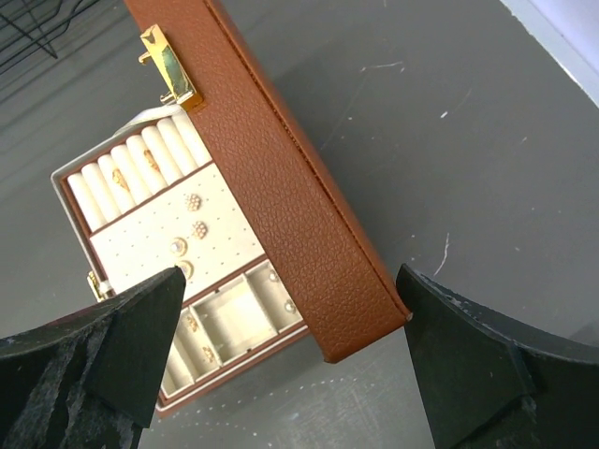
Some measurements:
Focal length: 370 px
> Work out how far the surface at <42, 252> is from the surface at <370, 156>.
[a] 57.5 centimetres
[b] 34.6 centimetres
b
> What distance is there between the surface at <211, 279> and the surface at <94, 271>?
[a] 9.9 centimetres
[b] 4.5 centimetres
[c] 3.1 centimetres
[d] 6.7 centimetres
a
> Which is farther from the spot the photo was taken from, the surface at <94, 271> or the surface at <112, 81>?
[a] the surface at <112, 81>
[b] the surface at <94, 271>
a
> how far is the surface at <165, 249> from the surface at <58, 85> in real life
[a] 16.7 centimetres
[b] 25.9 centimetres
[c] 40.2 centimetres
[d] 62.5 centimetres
b
